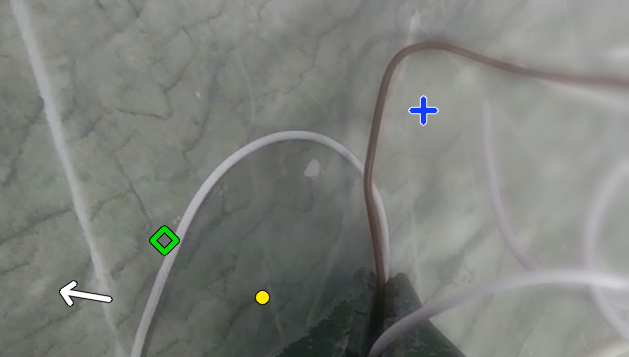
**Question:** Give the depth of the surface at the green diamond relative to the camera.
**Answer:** It's roughly 12.8 cm from the lens.

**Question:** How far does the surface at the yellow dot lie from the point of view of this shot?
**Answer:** 13.9 cm or so.

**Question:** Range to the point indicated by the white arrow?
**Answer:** It's about 12.1 cm away.

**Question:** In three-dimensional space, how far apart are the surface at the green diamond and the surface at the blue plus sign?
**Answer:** Somewhere around 7.1 cm.

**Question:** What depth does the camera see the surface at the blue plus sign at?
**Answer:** Around 15.3 cm.

